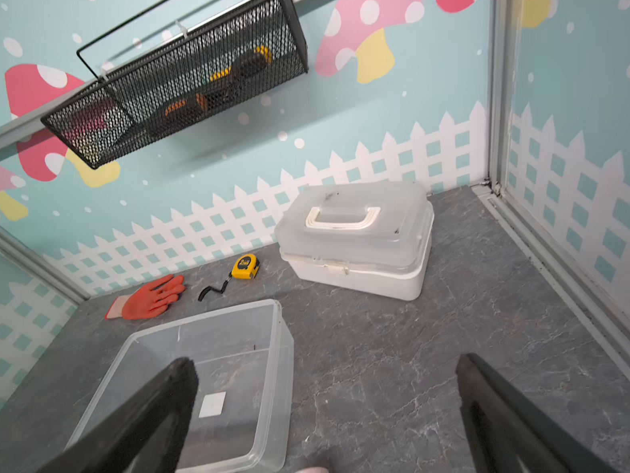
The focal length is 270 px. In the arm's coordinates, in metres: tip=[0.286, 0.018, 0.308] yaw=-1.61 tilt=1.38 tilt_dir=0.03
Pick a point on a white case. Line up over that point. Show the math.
White case: at (357, 241)
Where the gripper would land: below the picture
Gap right in the picture ≈ -0.012 m
Gap up in the picture ≈ 0.272 m
Picture right, in the arm's axes = (cos(yaw), sin(yaw)) = (cos(-1.61), sin(-1.61)) = (-0.039, -0.999)
Picture up, in the arm's axes = (-sin(yaw), cos(yaw)) = (0.999, -0.039)
Move = gap right × picture right + gap up × picture up = -0.012 × (-0.039, -0.999) + 0.272 × (0.999, -0.039) = (0.272, 0.001) m
New position = tip + move = (0.286, 0.018) + (0.272, 0.001) = (0.558, 0.019) m
Distance to move = √(0.272² + 0.001²) = 0.272 m
Lined up already (within 0.02 m)? 0.272 ≥ 0.02, so no
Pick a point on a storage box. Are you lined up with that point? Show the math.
Storage box: at (278, 324)
Where the gripper would land: below the picture
Gap right in the picture ≈ -0.148 m
Gap up in the picture ≈ 0.185 m
Picture right, in the arm's axes = (cos(yaw), sin(yaw)) = (cos(-1.61), sin(-1.61)) = (-0.039, -0.999)
Picture up, in the arm's axes = (-sin(yaw), cos(yaw)) = (0.999, -0.039)
Move = gap right × picture right + gap up × picture up = -0.148 × (-0.039, -0.999) + 0.185 × (0.999, -0.039) = (0.191, 0.141) m
New position = tip + move = (0.286, 0.018) + (0.191, 0.141) = (0.477, 0.159) m
Distance to move = √(0.191² + 0.141²) = 0.237 m
Lined up (within 0.02 m)? 0.237 ≥ 0.02, so no
